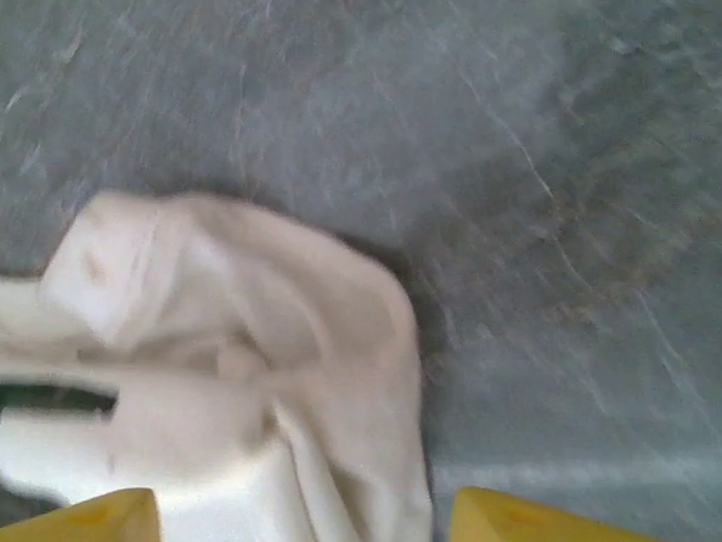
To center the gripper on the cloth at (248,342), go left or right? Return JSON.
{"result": "left"}
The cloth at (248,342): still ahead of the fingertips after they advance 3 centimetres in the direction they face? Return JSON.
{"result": true}
